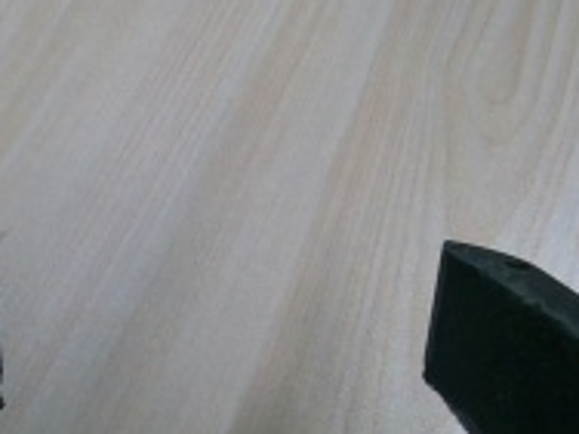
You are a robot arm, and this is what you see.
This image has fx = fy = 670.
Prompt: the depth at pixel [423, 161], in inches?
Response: 7.3

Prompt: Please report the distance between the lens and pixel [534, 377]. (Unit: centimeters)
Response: 8.4

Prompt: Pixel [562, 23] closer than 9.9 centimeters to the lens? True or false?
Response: false

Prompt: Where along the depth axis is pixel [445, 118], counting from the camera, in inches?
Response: 7.6

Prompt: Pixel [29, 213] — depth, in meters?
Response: 0.160

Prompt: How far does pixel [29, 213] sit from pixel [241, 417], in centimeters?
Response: 7.3

